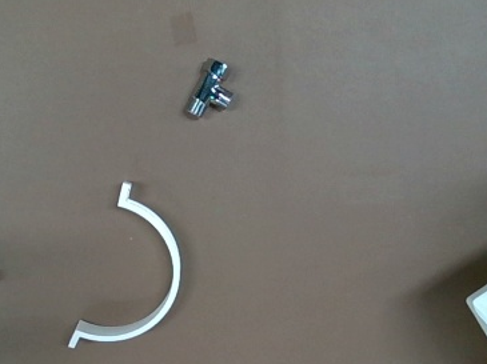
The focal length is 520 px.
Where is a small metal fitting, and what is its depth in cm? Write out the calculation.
Position in the image: (208, 91)
Opposite edges: (197, 86), (231, 99)
Apparent size = √((231 − 197)² + (99 − 86)²) = 36 px
Physical size ≈ 3.7 cm
Depth = focal length × physical size / apparent size = 520 × 3.7 / 36 = 53.4 cm
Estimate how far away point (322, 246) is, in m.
0.576
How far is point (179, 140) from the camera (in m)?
0.550
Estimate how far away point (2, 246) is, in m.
0.572
